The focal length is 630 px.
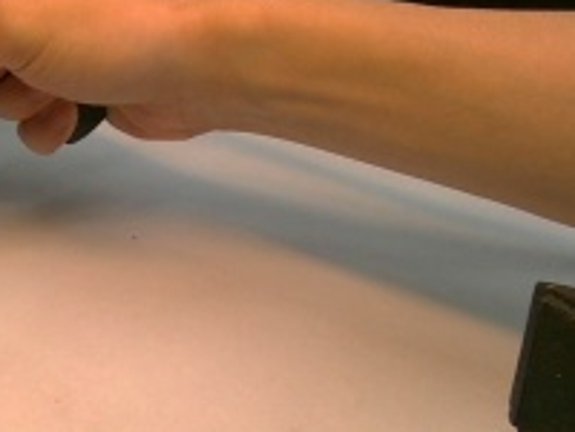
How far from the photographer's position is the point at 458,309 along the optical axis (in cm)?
30.0

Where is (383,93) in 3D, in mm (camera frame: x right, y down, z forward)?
(31, -42, 230)

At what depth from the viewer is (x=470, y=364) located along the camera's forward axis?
26.8 centimetres

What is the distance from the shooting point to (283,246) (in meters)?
0.304

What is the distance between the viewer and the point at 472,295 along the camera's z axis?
1.032 feet

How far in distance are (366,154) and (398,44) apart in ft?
0.134

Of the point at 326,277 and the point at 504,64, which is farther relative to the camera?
the point at 326,277

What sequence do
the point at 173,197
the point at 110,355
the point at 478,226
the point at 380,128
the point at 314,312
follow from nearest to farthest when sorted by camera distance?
the point at 110,355 < the point at 380,128 < the point at 314,312 < the point at 173,197 < the point at 478,226

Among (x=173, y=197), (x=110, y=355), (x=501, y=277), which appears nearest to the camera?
(x=110, y=355)

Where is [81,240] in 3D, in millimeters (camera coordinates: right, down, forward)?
(-90, 10, 263)

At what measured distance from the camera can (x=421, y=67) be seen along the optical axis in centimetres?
22.7

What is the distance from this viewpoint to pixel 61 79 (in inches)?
8.21

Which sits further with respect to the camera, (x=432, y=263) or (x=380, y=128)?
(x=432, y=263)

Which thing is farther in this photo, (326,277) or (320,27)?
(326,277)

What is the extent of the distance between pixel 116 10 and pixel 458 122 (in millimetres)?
122

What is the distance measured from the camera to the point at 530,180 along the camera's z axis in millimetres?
241

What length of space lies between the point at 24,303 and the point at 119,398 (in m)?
0.057

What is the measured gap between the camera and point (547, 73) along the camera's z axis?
0.750 ft

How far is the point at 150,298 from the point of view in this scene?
24.3 centimetres

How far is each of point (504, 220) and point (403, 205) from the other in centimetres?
6.2

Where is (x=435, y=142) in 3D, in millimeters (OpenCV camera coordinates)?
(50, -25, 236)

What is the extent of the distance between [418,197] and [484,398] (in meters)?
0.159

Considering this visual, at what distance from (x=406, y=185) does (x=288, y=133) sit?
0.170 meters
